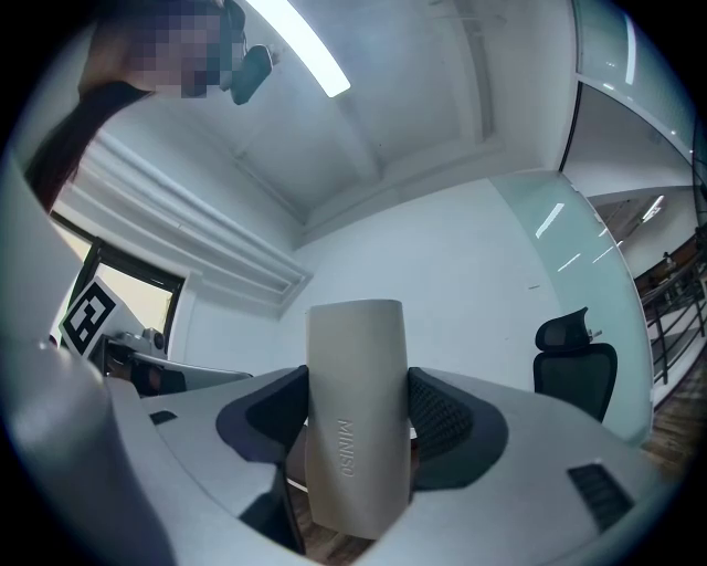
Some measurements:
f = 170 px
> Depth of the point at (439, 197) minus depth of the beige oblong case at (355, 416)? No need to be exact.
The point at (439, 197) is 1.5 metres farther back.
